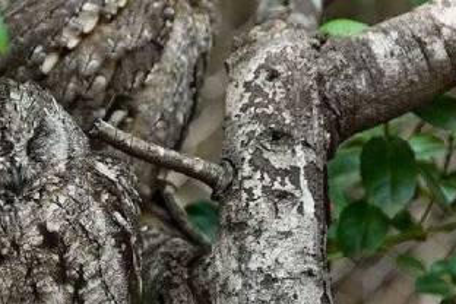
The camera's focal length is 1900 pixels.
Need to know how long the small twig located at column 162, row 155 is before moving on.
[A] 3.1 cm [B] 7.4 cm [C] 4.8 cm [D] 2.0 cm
B
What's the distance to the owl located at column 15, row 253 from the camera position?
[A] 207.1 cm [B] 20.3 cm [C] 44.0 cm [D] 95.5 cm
D
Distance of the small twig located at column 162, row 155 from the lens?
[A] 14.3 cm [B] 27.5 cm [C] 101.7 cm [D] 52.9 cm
C
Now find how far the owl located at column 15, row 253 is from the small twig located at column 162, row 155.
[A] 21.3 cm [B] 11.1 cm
B
